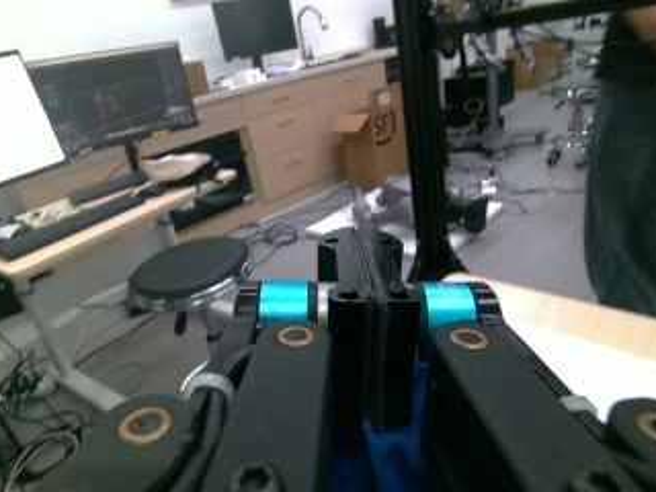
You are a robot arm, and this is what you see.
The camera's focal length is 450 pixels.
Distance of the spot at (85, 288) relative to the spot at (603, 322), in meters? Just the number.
1.72

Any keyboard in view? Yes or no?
yes

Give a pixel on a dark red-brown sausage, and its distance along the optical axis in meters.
not in this picture

